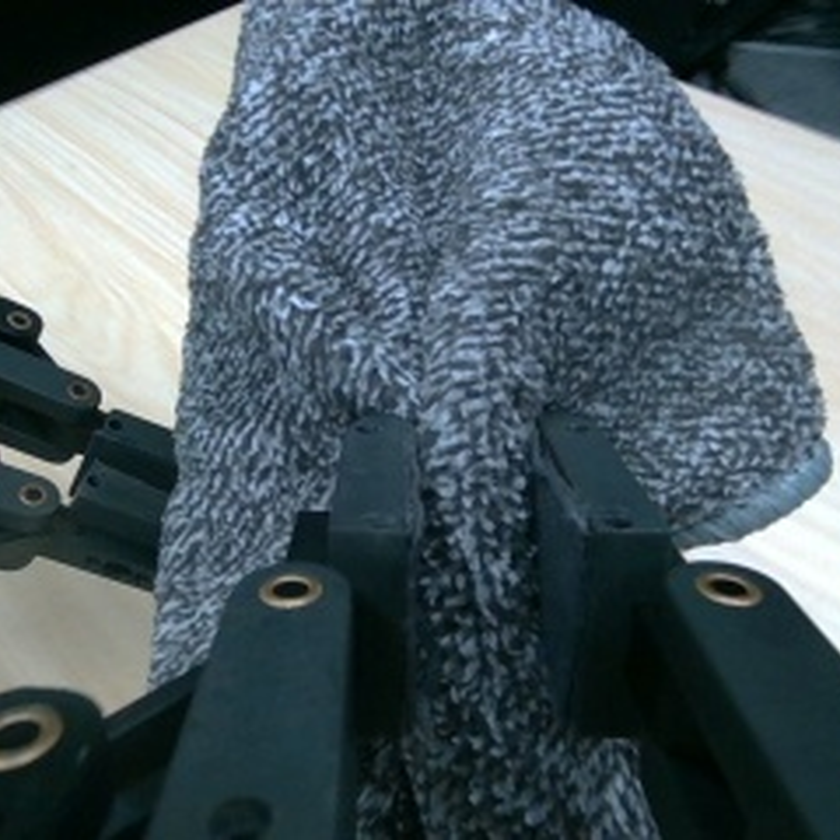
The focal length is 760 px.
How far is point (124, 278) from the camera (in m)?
0.354
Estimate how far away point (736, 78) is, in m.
1.692
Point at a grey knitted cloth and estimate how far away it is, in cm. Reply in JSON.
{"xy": [484, 229], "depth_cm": 10.1}
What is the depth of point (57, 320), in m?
0.338
